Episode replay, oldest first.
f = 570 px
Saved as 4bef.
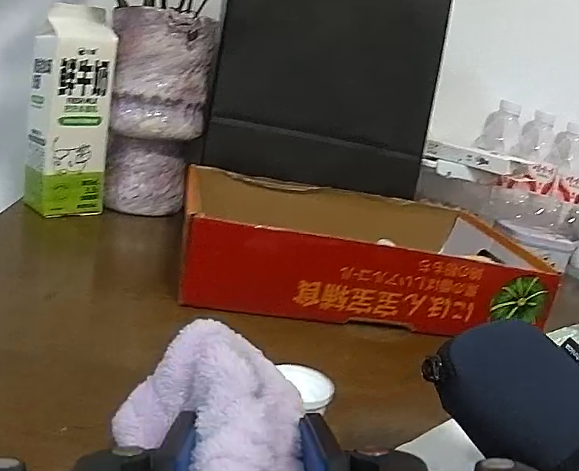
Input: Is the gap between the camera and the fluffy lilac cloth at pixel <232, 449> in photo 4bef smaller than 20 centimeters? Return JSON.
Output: {"value": true}
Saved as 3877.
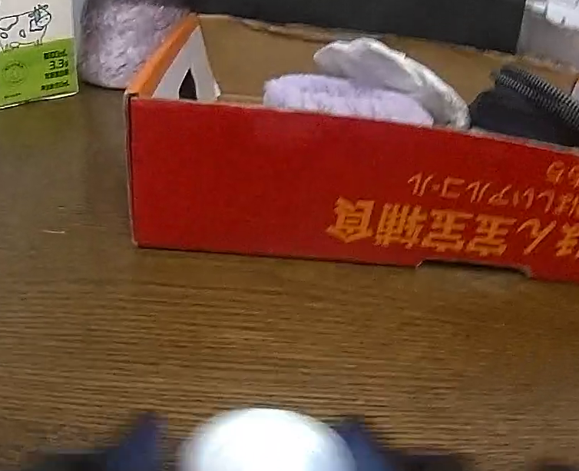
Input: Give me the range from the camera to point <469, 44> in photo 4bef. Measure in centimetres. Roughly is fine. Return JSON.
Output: {"value_cm": 76}
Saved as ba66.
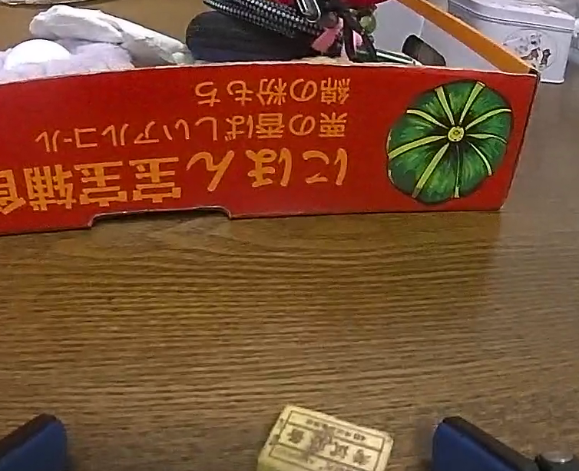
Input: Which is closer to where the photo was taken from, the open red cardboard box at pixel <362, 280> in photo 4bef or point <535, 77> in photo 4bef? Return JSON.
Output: {"value": "open red cardboard box at pixel <362, 280> in photo 4bef"}
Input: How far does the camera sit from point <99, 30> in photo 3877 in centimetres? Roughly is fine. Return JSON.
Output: {"value_cm": 44}
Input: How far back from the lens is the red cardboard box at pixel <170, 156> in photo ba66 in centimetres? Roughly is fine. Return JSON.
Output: {"value_cm": 22}
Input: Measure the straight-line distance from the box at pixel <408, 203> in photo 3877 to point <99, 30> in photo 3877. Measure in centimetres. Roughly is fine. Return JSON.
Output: {"value_cm": 33}
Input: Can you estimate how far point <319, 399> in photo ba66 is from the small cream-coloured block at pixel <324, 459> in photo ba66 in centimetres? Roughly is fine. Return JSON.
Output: {"value_cm": 3}
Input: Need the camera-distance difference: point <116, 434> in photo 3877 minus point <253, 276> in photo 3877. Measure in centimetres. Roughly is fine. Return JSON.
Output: {"value_cm": -8}
